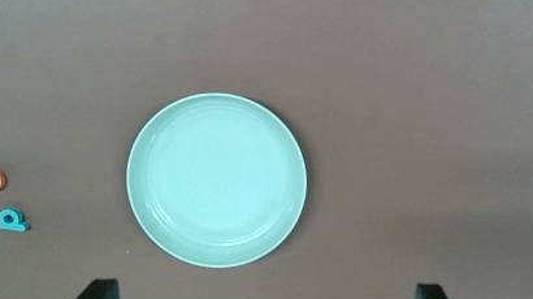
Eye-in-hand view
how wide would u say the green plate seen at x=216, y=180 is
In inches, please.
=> 7.9 inches
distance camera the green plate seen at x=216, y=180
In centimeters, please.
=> 57.3 centimeters
